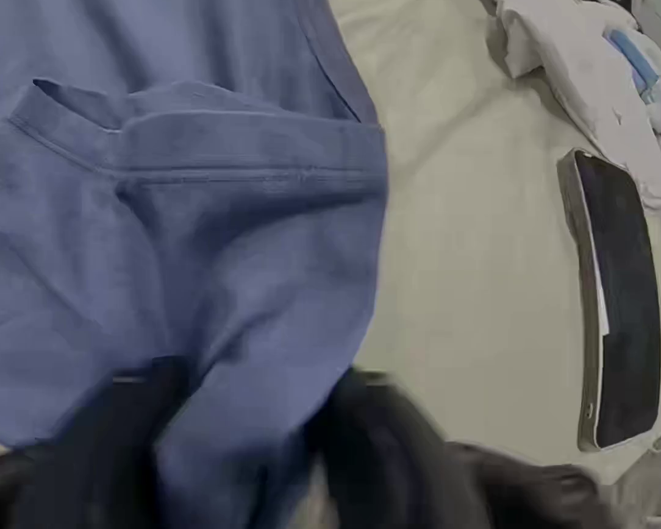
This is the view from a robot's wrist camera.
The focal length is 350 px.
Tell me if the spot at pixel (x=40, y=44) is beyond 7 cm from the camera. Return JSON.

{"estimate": true}

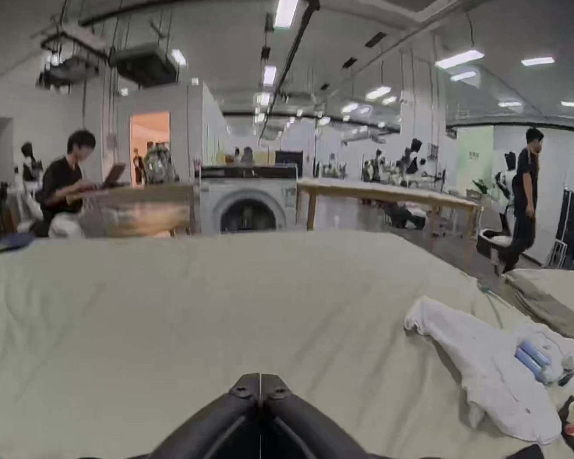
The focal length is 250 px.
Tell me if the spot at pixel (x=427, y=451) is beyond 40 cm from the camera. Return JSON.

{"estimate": false}

